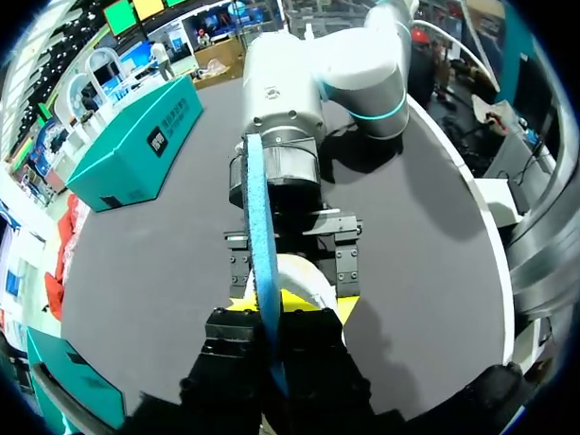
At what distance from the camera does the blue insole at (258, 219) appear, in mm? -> 85
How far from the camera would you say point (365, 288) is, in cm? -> 21.4
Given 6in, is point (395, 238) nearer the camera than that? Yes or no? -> no
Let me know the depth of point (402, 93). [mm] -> 191
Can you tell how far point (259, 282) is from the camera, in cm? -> 8.3
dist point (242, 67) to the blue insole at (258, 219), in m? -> 3.311
